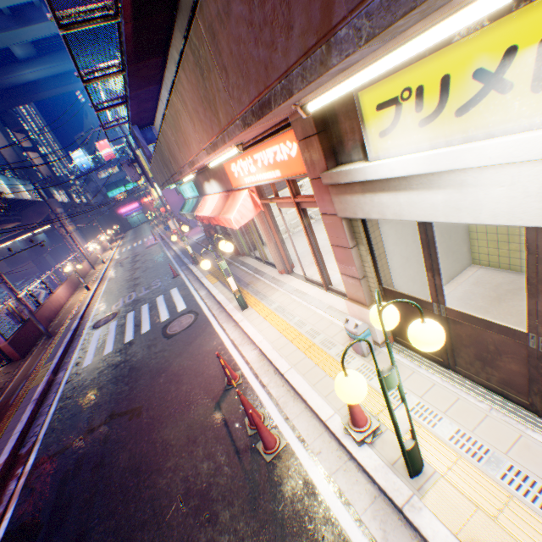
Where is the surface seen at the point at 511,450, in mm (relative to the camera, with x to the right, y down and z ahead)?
(2696, 2021, 3043)

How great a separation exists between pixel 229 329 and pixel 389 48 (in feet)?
23.9

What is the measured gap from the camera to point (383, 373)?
101 inches

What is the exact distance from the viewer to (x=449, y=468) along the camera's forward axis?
311 centimetres

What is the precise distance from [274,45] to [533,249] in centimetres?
279

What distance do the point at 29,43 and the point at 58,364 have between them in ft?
144

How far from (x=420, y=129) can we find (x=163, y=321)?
10.3 metres

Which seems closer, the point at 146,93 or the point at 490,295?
the point at 490,295

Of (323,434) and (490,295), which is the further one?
(490,295)

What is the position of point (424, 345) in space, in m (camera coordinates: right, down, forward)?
(1.27, 0.61, 2.24)

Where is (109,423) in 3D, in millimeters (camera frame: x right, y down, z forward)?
(-3821, 3620, 6418)

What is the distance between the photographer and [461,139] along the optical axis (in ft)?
7.30

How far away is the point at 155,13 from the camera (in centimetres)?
587

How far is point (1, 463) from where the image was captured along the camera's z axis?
20.7ft

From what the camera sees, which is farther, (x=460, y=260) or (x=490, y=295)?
(x=460, y=260)

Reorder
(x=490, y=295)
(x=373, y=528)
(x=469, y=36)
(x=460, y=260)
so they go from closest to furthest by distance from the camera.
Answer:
(x=469, y=36) → (x=373, y=528) → (x=490, y=295) → (x=460, y=260)

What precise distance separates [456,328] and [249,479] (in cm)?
368

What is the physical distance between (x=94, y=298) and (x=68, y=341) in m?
6.88

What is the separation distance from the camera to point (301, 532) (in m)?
3.30

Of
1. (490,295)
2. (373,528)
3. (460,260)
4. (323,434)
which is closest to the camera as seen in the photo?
(373,528)

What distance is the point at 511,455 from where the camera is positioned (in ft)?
9.87

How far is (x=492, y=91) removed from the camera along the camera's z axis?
1.92m

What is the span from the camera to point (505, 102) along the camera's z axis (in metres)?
1.89
